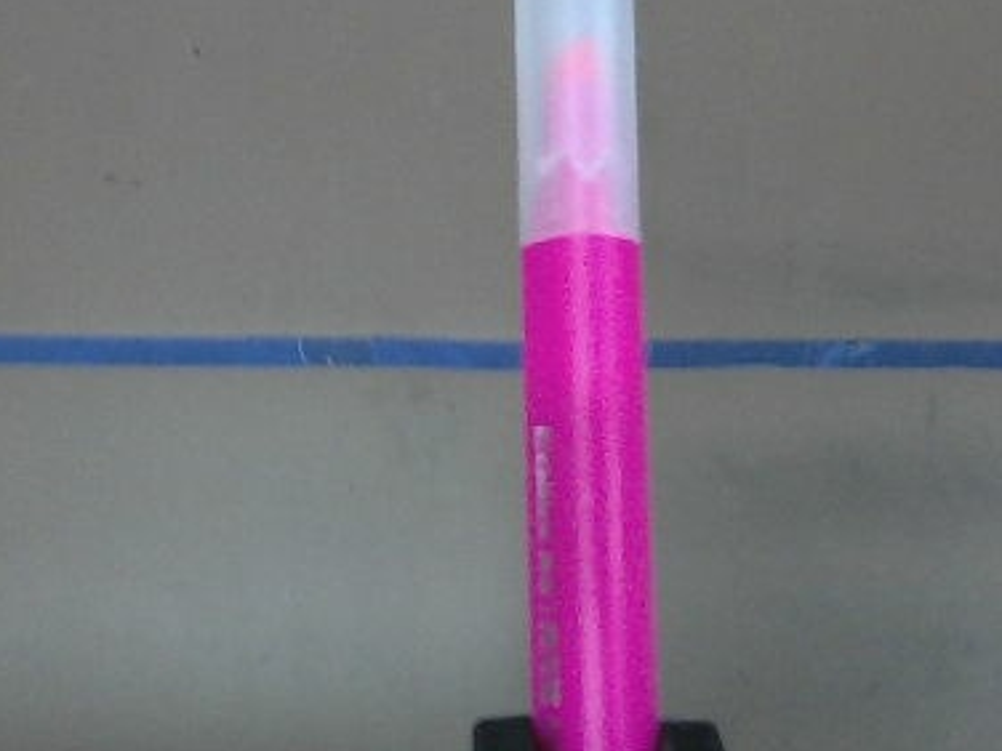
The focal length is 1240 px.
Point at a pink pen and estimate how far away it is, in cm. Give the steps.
Location: (584, 336)
Endpoints: (527, 475), (645, 471)
Size in the image = √((645 − 527)² + (475 − 471)²) = 118 px
Real size ≈ 1.4 cm
Depth = focal length × real size / size in the image = 1240 × 1.4 / 118 = 14.7 cm
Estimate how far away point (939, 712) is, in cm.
45.4
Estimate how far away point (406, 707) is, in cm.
45.1
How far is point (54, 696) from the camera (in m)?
0.45
